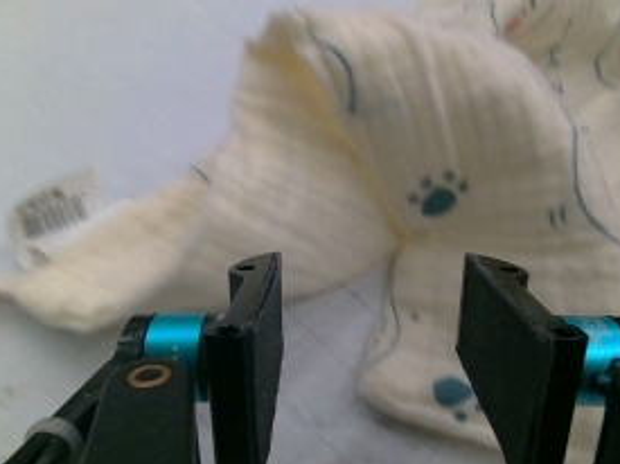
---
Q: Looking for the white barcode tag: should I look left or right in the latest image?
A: left
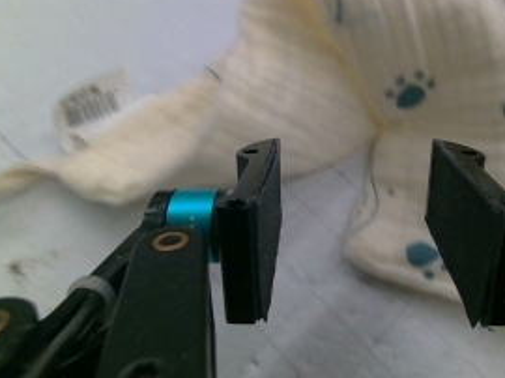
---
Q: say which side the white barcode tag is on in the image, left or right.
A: left
